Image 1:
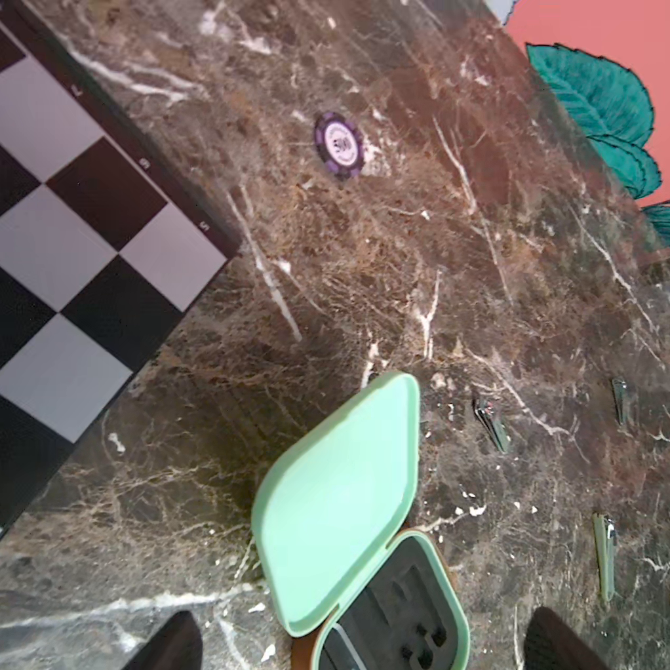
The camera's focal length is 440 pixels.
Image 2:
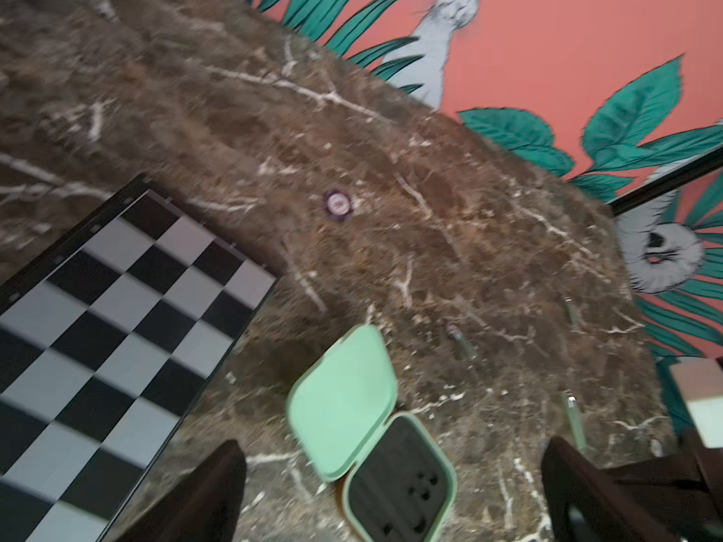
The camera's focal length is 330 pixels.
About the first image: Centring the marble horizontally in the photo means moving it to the left.
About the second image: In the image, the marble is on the left.
